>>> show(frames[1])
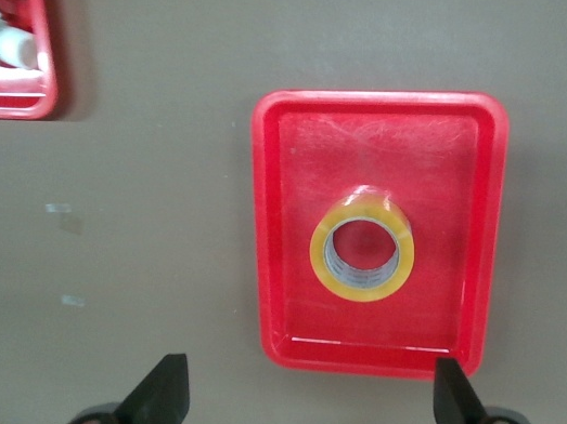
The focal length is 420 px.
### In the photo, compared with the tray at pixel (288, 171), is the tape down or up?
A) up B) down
B) down

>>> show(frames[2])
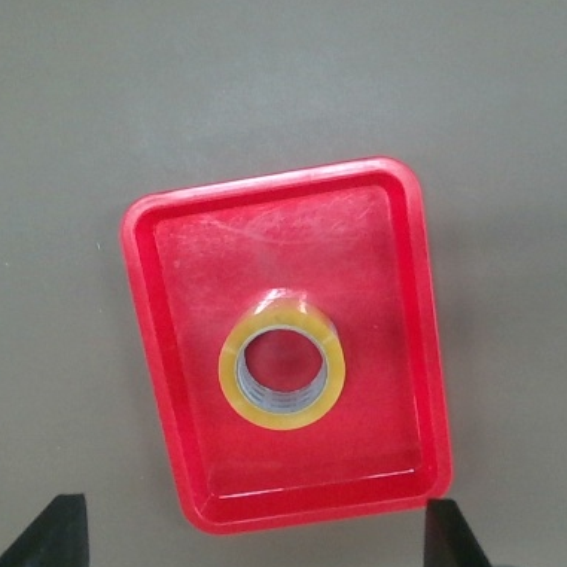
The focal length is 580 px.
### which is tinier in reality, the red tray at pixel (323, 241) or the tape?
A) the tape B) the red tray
A) the tape

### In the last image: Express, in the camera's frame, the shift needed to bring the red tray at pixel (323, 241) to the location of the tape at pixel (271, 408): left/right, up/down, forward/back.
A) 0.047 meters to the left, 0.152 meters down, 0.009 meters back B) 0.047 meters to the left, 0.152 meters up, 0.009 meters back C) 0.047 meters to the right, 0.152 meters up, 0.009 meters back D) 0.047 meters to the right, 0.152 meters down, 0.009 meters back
A) 0.047 meters to the left, 0.152 meters down, 0.009 meters back

